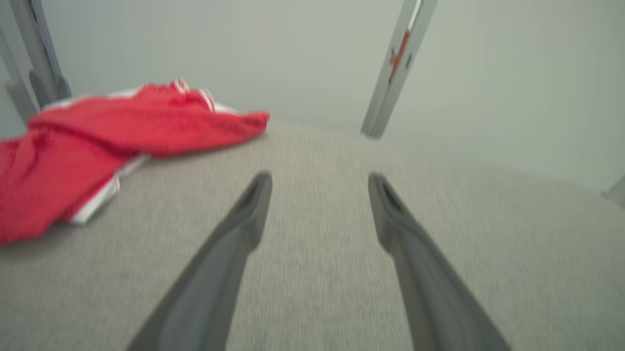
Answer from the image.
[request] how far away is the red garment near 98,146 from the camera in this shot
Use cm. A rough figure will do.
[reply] 24 centimeters
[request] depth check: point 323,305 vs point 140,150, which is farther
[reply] point 140,150
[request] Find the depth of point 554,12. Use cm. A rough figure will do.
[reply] 56 centimeters
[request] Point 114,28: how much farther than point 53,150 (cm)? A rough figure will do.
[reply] 42 centimeters
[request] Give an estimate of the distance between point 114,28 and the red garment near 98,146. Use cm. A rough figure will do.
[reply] 63 centimeters
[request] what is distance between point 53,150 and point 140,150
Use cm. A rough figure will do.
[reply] 7 centimeters
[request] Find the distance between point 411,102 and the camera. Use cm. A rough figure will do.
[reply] 72 centimeters
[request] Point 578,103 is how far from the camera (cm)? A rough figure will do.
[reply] 69 centimeters
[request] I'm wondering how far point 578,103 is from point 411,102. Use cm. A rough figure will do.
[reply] 52 centimeters
